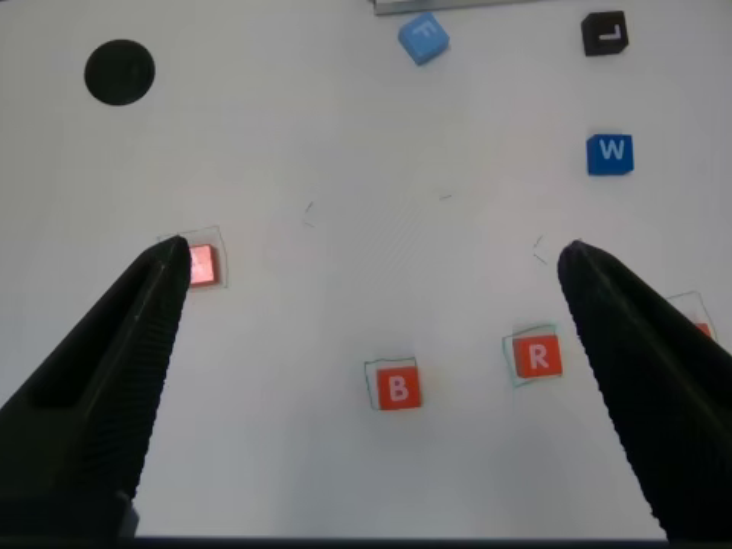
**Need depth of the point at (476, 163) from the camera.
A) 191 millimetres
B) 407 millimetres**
B

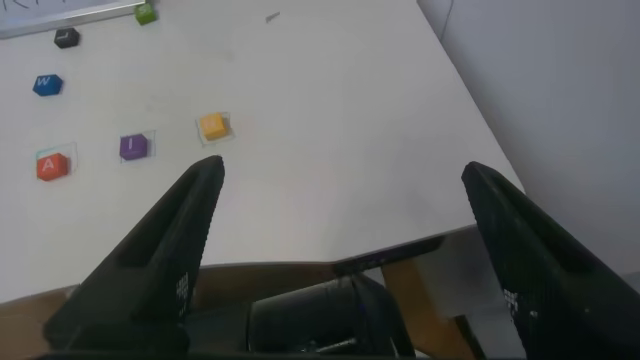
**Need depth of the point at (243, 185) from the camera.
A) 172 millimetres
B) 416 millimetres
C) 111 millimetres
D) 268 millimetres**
B

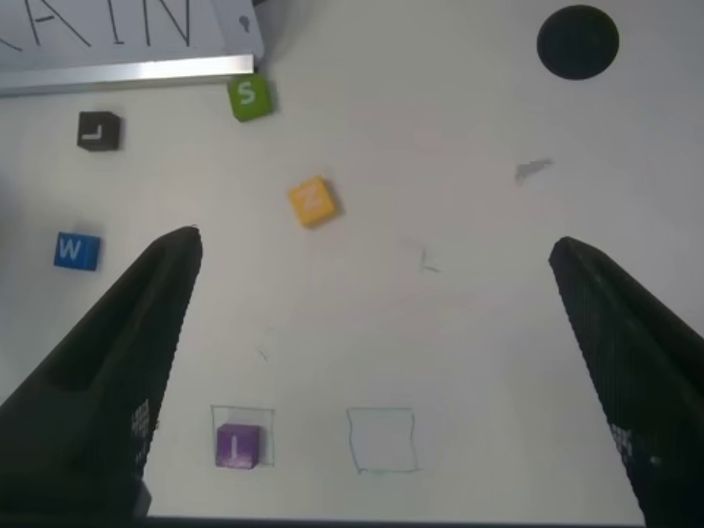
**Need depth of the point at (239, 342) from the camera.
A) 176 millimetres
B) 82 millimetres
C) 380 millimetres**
C

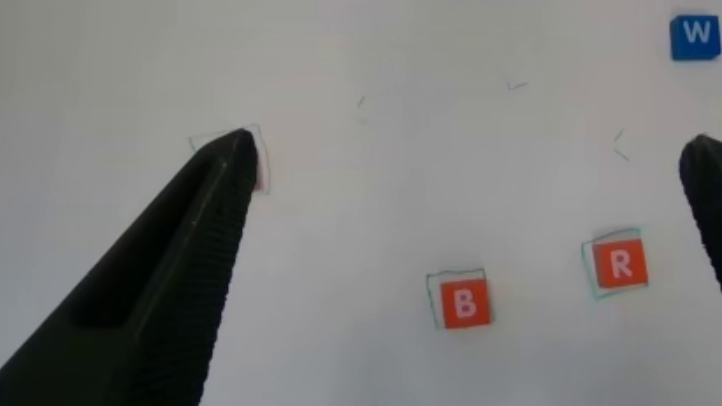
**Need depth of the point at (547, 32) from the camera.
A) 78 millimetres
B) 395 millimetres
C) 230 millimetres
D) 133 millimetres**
B

